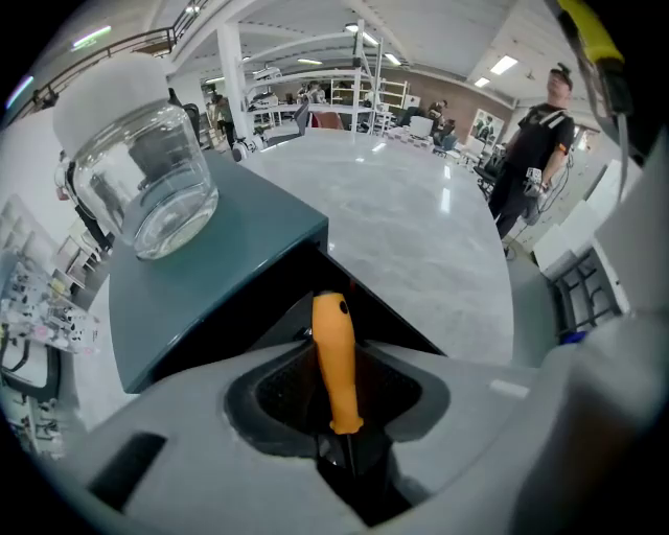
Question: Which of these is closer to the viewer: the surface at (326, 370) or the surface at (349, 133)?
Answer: The surface at (326, 370)

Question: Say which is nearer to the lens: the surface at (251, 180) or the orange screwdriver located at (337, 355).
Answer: The orange screwdriver located at (337, 355)

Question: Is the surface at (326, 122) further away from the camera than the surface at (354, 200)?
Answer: Yes

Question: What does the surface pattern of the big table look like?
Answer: It has a pale grey, cloudy, marble-like pattern.

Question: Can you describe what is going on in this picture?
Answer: A wide, fisheye view from a gripper shows an orange-handled tool held near the bottom, in front of a teal box with an open black drawer-like space and a clear jar with a white lid on top. The box rests on a pale table in a large, bright workshop or lab. A person in dark clothes stands at the right, and other people and equipment are in the background.

